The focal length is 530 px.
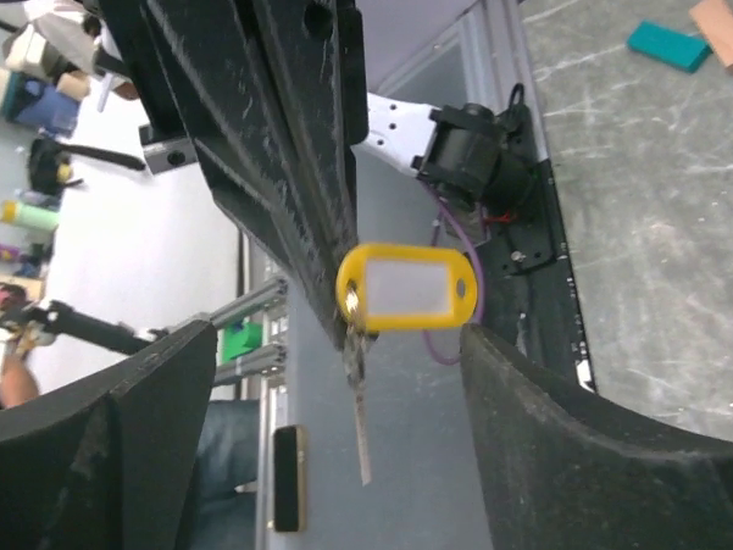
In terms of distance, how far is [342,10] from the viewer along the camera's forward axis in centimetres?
14.6

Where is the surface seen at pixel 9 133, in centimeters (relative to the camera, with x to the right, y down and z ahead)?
(-175.0, -69.3, 251.9)

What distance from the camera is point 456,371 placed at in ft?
1.97

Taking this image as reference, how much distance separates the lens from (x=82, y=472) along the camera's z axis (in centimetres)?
7.8

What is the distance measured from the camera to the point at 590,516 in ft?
0.22

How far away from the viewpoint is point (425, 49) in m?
0.77

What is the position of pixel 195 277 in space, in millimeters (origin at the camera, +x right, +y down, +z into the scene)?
(-846, 11, 2602)

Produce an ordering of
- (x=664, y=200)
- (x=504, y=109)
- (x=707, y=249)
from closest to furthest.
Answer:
(x=707, y=249) → (x=664, y=200) → (x=504, y=109)

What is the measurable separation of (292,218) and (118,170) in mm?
2736

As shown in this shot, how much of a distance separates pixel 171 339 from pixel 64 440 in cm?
5.3

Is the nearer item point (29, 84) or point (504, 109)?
point (504, 109)

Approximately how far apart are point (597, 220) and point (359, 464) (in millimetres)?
417

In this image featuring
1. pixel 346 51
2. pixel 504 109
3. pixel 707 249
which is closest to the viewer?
pixel 346 51

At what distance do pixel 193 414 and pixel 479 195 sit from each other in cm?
42.4

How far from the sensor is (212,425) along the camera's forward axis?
98.5cm

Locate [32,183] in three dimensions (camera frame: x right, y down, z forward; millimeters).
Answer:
(-1537, -421, 2376)

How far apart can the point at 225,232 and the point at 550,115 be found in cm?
239.0

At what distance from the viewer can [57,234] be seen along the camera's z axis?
2287 mm

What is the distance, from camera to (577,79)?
0.57m

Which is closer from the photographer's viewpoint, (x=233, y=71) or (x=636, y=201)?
(x=233, y=71)

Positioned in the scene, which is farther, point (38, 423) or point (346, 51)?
point (346, 51)

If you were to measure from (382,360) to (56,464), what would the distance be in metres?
0.64

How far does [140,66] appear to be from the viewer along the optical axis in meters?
0.15
